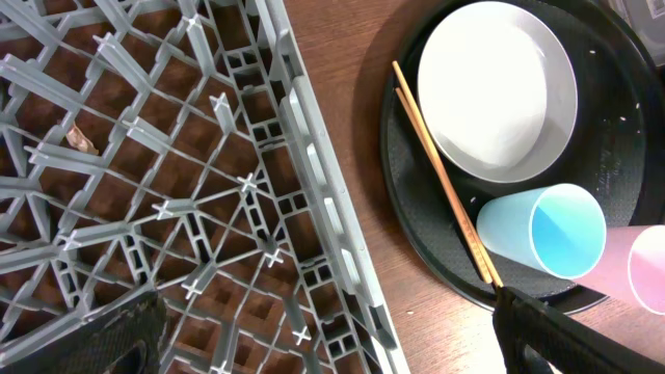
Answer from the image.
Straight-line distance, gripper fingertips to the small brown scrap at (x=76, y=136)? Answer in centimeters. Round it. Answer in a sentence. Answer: The small brown scrap at (x=76, y=136) is located 28 centimeters from the end effector's fingertips.
